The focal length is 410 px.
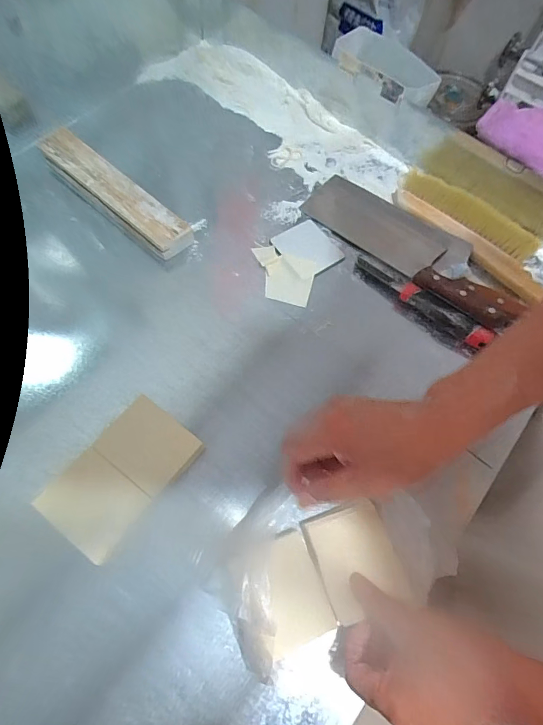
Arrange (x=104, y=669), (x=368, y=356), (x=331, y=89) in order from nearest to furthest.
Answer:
(x=104, y=669) < (x=368, y=356) < (x=331, y=89)

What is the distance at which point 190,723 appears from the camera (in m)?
0.365

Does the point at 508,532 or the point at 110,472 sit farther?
the point at 508,532

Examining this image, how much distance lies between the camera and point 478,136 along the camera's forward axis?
592 mm

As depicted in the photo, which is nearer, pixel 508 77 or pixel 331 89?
pixel 331 89

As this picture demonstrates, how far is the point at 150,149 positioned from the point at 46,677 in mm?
670

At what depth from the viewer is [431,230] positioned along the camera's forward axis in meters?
0.601

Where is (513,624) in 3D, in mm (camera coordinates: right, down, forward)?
(331, 359, 566)

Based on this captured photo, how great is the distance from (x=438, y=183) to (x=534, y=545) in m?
0.530

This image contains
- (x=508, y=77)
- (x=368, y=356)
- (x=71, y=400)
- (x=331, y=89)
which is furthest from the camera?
(x=508, y=77)

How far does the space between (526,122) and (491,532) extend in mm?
576

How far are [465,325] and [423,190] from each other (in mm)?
246

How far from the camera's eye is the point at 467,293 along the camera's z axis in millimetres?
540

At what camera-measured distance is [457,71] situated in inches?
76.72

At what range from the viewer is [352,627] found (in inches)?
15.21

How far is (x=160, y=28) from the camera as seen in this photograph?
723mm

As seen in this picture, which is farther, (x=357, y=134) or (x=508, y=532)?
(x=357, y=134)

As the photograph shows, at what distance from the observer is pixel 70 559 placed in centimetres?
40.6

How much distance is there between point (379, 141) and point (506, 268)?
310 millimetres

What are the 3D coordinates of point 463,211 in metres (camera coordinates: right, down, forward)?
(0.294, -0.231, 0.632)

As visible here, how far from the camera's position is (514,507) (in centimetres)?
53.0

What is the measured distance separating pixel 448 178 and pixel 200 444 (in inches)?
22.53

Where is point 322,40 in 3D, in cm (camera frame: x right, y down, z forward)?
(21.2, -132.7, 170.1)
